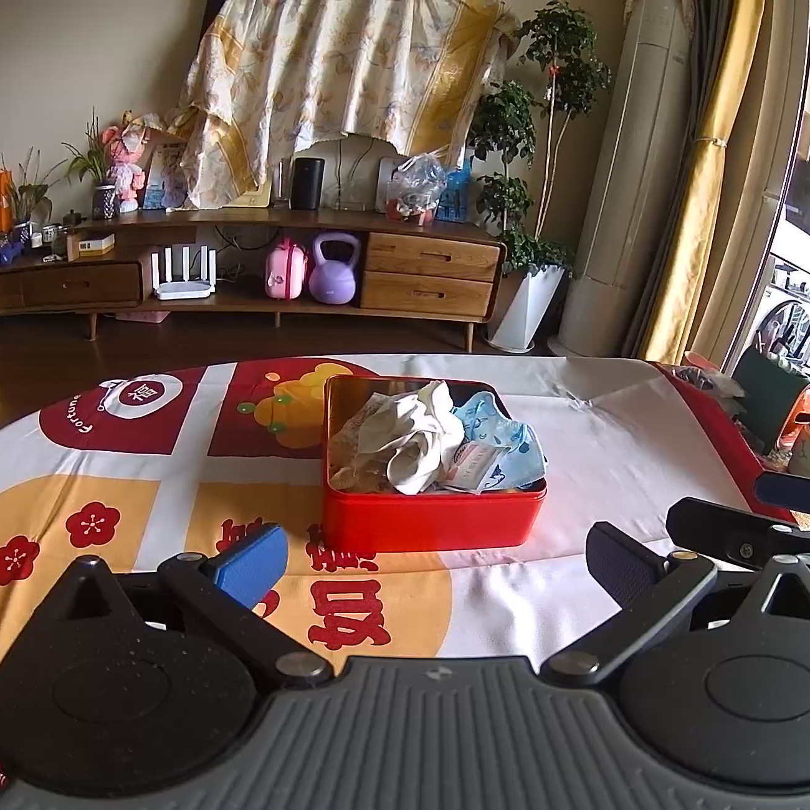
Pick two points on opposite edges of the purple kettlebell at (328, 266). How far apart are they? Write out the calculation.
Actual size ≈ 15.0 cm
Endpoints: (314, 265), (355, 270)
Apparent size = √((355 − 314)² + (270 − 265)²) = 41 px
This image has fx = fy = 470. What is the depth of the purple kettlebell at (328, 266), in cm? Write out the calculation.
Depth = focal length × actual size / apparent size = 470 × 15.0 / 41 = 172.0 cm
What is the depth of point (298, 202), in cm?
163.2
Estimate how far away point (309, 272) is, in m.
1.627
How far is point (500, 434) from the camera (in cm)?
40.0
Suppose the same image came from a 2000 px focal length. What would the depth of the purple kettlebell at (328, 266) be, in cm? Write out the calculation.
Depth = focal length × actual size / apparent size = 2000 × 15.0 / 41 = 731.7 cm
